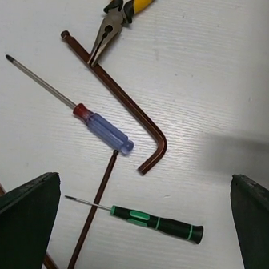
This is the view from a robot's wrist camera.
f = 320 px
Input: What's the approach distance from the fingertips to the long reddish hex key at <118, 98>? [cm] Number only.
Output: 17.9
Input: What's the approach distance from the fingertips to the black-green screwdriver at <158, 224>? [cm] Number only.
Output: 6.0
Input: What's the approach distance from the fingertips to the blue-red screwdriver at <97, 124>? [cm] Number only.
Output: 14.5
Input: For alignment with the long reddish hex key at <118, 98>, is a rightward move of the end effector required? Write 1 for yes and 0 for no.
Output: 0
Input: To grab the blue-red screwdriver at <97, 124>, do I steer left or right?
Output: left
